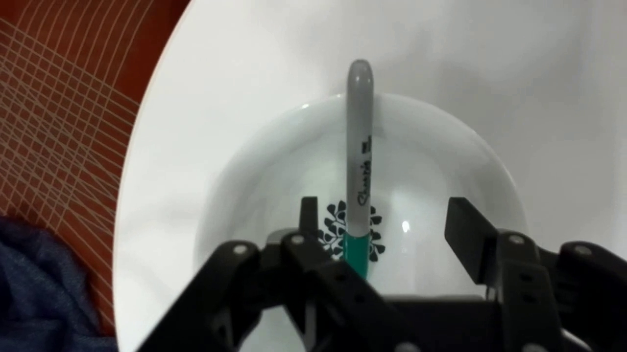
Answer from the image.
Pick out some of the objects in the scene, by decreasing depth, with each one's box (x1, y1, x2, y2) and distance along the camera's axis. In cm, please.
dark blue cloth: [0, 217, 117, 352], 44.8 cm
white bowl: [194, 94, 527, 351], 17.4 cm
gray sharpie marker: [343, 60, 374, 278], 13.7 cm

